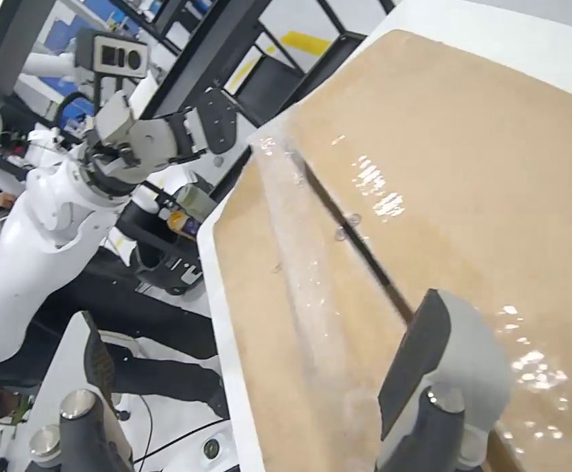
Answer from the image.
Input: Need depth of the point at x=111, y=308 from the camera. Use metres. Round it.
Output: Its depth is about 0.77 m.
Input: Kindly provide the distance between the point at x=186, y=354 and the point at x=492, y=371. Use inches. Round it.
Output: Estimated: 40 in.
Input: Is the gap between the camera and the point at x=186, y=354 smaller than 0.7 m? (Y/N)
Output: N.
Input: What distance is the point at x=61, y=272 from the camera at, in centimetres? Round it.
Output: I'd say 43 cm.
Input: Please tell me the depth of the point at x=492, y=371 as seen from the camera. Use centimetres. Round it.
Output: Close to 7 cm.
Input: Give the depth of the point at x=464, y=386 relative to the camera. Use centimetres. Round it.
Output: 7 cm.
